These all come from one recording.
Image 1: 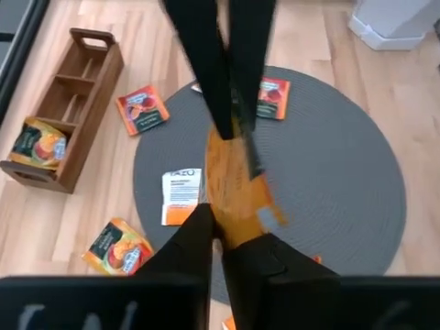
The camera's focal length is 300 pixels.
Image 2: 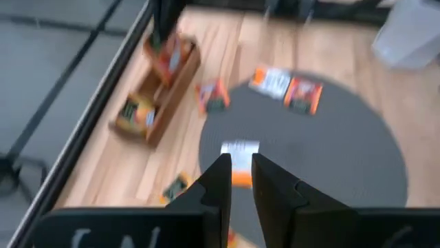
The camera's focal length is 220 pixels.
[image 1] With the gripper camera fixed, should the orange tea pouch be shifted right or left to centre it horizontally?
Right.
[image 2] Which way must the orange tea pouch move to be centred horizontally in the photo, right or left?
Left.
